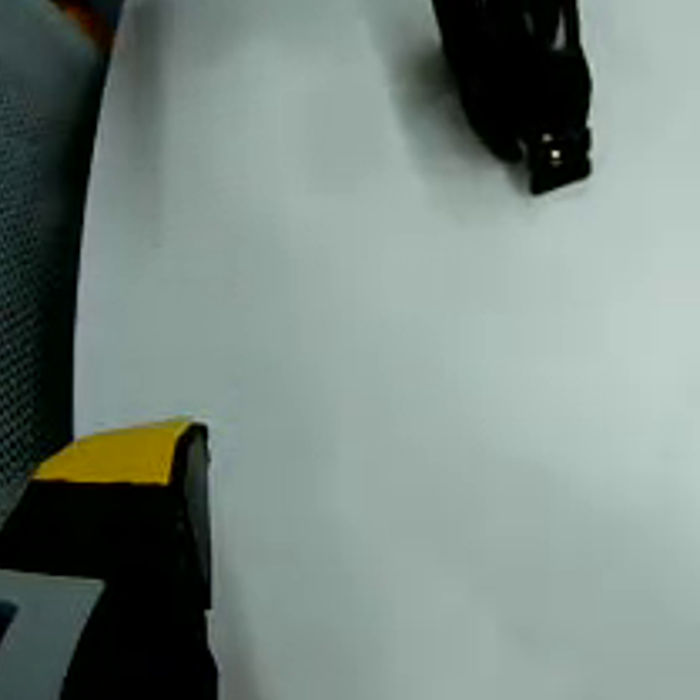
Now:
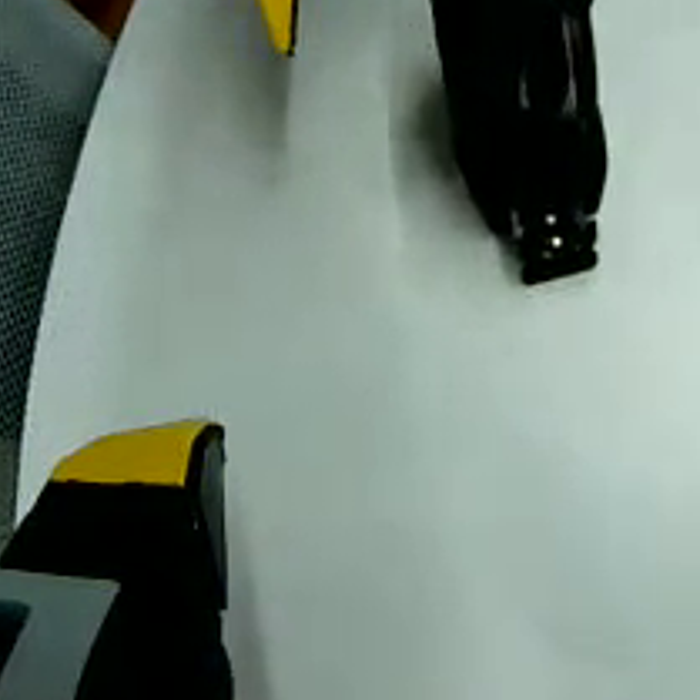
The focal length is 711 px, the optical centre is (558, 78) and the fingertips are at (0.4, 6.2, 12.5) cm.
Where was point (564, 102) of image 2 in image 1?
[555, 38]
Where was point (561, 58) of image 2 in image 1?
out of view
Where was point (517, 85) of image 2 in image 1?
[523, 18]
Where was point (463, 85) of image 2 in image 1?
[460, 33]
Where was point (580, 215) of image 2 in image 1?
[573, 130]
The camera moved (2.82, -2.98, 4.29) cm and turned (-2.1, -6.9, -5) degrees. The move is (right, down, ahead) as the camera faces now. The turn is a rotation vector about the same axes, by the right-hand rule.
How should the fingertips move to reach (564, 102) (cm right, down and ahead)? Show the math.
In image 1: (555, 38)
Lens distortion: small
Without the rotation = (555, 38) rotated by (2.1, 6.9, 5) degrees = (646, 15)
Shift in y = 15 − 102 = -87 px
Pixels from centre = 15 − 78 = -63 px
Depth = (focal length × move down − pixels from centre × move ahead) / shift = (711 × (-2.98) − (-63) × 4.29) / (-87) = (-2118.78 − (-270.27)) / (-87) = -1848.51 / (-87) = 21.2 cm
Right of the camera = (x − centre x) × depth / focal length = (564 − 558) × 21.2 / 711 = 0.2 cm
Down from the camera = (y − centre y) × depth / focal length = (102 − 78) × 21.2 / 711 = 0.7 cm
From the fingertips = (right, down, depth) − fingertips = (0.2, 0.7, 21.2) − (0.4, 6.2, 12.5) = (-0.2, -5.5, 8.7) cm
Would the fingertips close on that exact spot? no
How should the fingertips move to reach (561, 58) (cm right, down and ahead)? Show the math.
In image 1: out of view, so can't triangulate
Depth by eye ≈ 20.1 cm
Right of the camera = (x − centre x) × depth / focal length = (561 − 558) × 20.1 / 711 = 0.1 cm
Down from the camera = (y − centre y) × depth / focal length = (58 − 78) × 20.1 / 711 = -0.6 cm
From the fingertips = (right, down, depth) − fingertips = (0.1, -0.6, 20.1) − (0.4, 6.2, 12.5) = (-0.3, -6.8, 7.6) cm
Would the fingertips close on that exact spot? no
